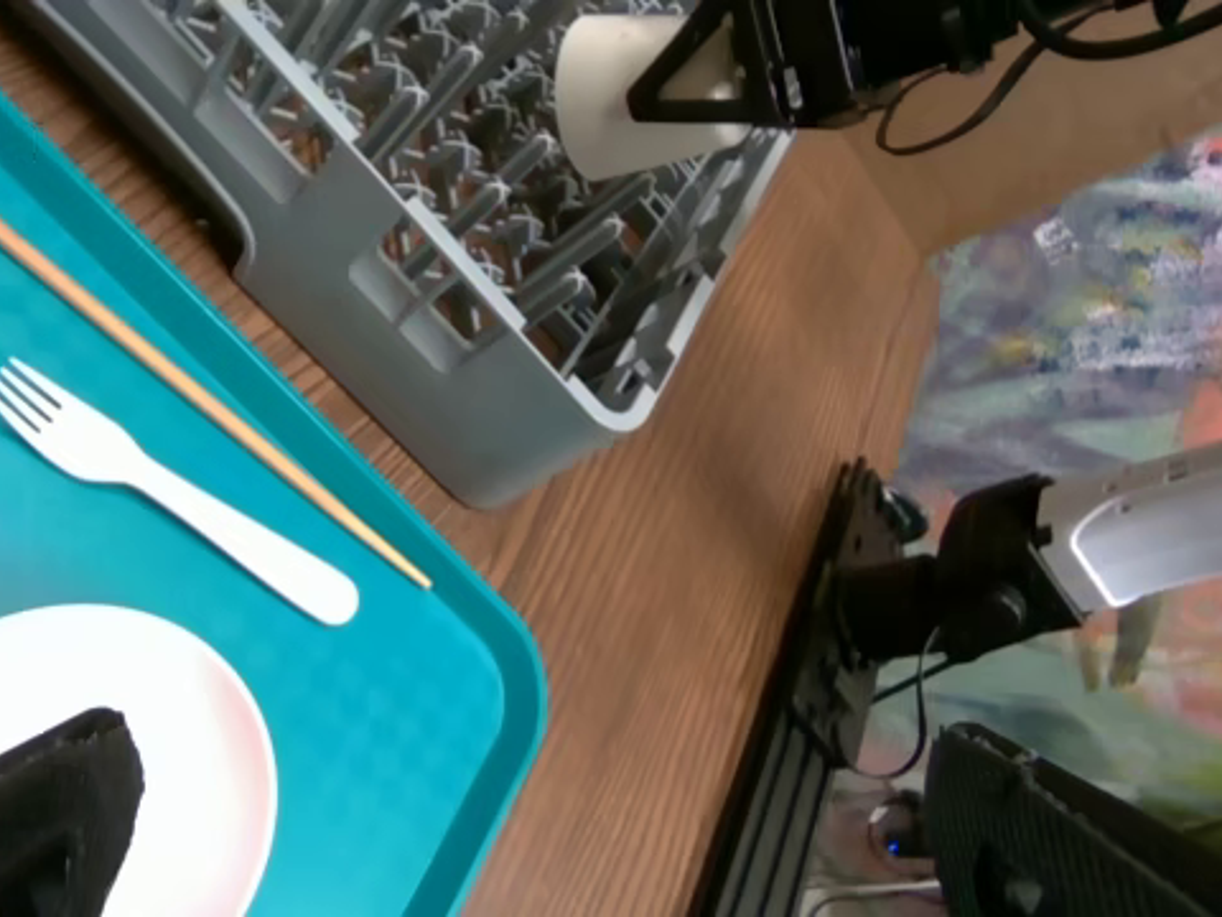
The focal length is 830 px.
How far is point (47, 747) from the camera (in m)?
0.080
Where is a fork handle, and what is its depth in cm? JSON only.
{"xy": [296, 574], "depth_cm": 34.0}
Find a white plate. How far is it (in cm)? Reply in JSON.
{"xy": [49, 663], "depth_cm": 25.7}
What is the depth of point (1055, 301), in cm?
89.4
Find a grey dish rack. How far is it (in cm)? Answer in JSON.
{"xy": [281, 128], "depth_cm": 32.3}
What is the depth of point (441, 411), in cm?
37.7
